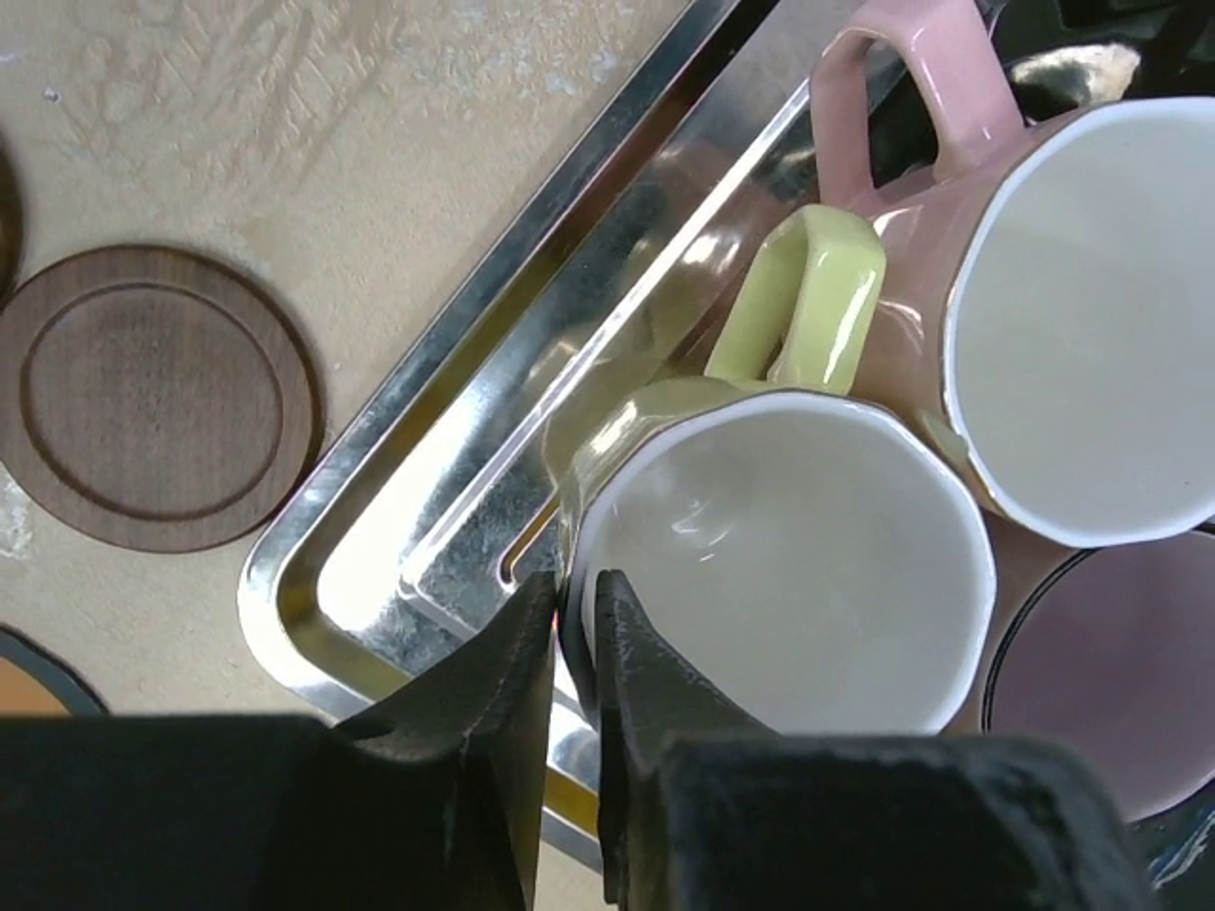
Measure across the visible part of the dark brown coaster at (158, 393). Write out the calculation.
Actual size ≈ 8.9 cm
Edges: (159, 249), (159, 551)
Size in pixels = 551 − 249 = 302 px
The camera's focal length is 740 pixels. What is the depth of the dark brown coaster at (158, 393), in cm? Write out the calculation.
Distance = focal length × actual size / size in pixels = 740 × 8.9 / 302 = 21.8 cm
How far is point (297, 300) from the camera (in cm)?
21.7
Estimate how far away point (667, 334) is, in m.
0.237
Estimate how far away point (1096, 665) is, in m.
0.230
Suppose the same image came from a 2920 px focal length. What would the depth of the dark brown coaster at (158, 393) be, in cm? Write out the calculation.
Distance = focal length × actual size / size in pixels = 2920 × 8.9 / 302 = 86.1 cm
